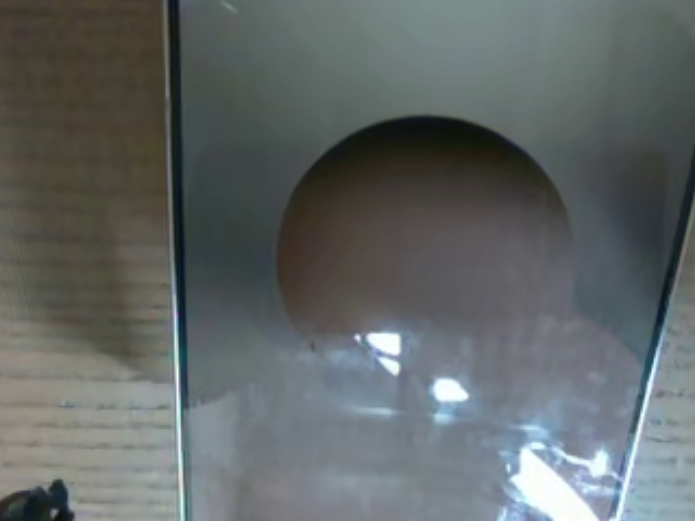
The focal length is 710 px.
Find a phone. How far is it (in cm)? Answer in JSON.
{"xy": [449, 53], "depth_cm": 10.4}
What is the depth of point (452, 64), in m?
0.105
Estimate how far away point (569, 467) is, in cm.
12.7
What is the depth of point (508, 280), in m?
0.115
